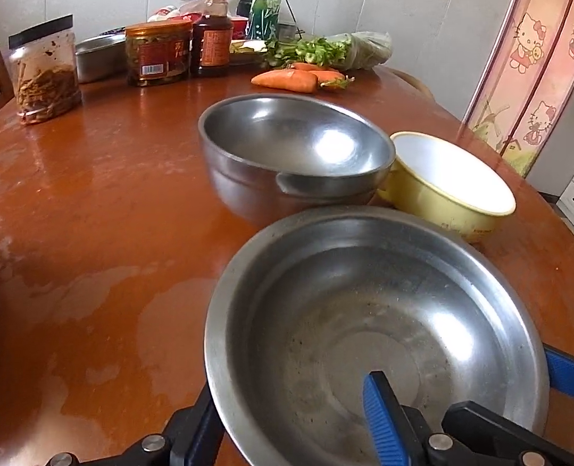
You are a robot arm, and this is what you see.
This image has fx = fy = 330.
### How much is the distance from point [231, 306] to point [158, 305]? Answer in centimeters.
about 6.2 cm

### For point [242, 321] and point [171, 74], which is farther from the camera?
point [171, 74]

### Which one's further back, point [231, 306] or point [296, 358]?
point [296, 358]

### Distance of point [127, 244] from camera < 9 cm? Return a boolean.
false

### Give the depth of point [158, 305] relative to the camera. Answer in centimeters.
about 15.7 cm

### How far apart are point [296, 358] and point [242, 321] in real space, point to point? Answer in centimeters.
about 3.6 cm

